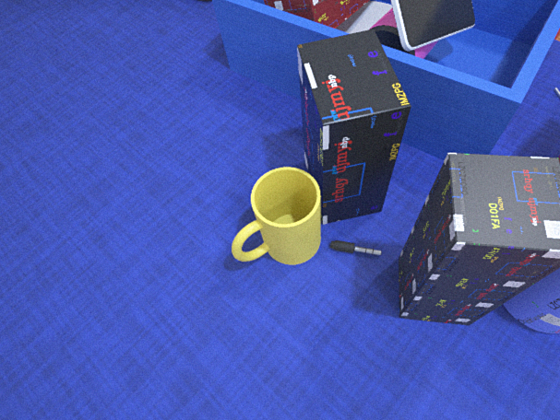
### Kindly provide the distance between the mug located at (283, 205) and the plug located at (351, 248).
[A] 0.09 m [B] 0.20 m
[A]

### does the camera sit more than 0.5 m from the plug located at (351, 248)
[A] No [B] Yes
[A]

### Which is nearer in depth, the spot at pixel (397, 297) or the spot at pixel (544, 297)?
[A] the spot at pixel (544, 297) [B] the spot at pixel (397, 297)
[A]

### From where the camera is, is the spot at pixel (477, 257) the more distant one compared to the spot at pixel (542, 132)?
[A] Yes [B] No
[B]

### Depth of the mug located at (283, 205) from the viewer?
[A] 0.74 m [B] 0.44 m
[B]

